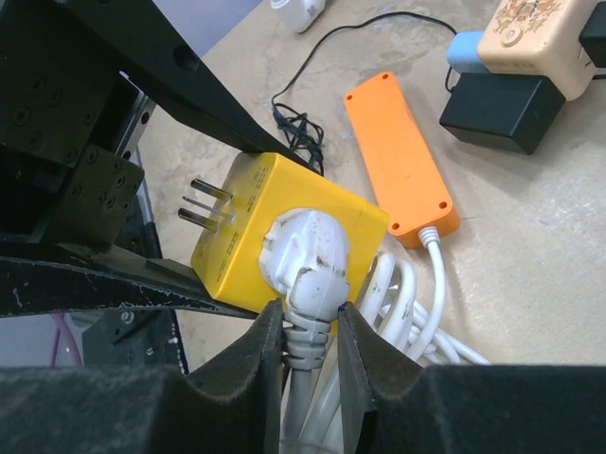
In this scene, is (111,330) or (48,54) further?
(111,330)

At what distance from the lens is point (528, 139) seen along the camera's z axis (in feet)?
0.877

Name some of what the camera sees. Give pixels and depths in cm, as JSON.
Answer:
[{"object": "socket", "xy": [244, 218], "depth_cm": 15.4}, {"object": "plug", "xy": [306, 251], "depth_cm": 14.0}, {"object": "orange power strip", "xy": [401, 165], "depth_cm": 32.0}]

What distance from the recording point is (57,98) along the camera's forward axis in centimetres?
13.0

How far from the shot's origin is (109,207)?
179 mm

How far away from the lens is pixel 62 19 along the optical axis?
0.393ft

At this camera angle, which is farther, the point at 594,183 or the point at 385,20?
the point at 385,20

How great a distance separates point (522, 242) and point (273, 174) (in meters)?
0.206

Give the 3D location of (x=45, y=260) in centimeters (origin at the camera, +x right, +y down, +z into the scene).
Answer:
(-7.9, 1.0, 12.8)

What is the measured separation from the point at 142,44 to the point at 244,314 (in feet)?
0.356

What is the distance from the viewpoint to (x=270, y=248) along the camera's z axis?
0.149 meters

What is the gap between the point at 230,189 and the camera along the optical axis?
184 millimetres

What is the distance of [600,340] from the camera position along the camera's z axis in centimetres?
22.9

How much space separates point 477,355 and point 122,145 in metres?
0.233

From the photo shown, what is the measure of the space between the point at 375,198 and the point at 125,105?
0.223 meters

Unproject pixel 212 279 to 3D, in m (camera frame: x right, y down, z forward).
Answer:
(-0.035, 0.020, 0.160)

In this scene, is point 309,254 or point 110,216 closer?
point 309,254

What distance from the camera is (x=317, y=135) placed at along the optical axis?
0.422 m
